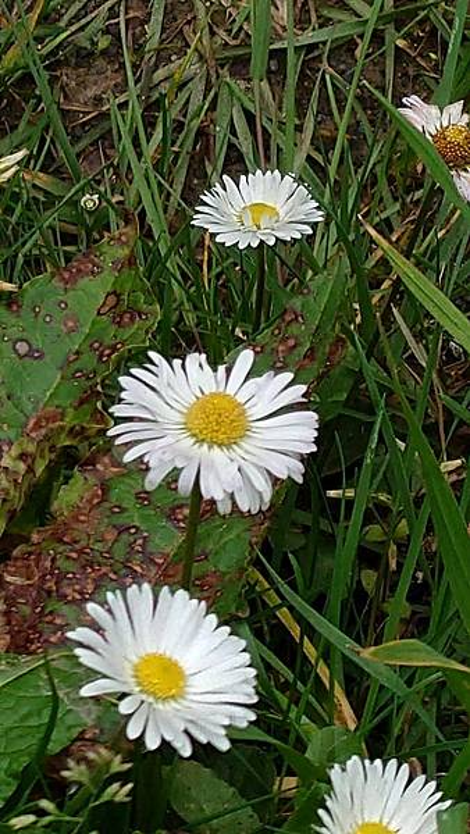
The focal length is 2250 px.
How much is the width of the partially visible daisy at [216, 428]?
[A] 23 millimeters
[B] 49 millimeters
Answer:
A
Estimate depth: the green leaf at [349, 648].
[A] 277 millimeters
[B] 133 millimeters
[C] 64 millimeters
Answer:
A
